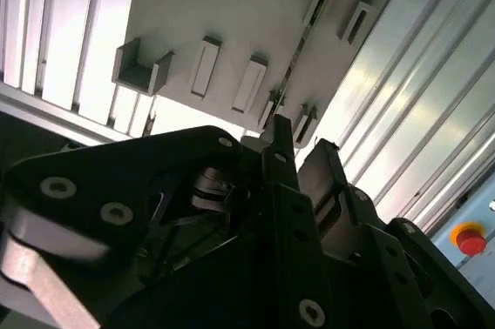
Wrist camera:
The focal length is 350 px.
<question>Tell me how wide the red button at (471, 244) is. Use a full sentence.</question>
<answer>The red button at (471, 244) has a width of 28mm.</answer>
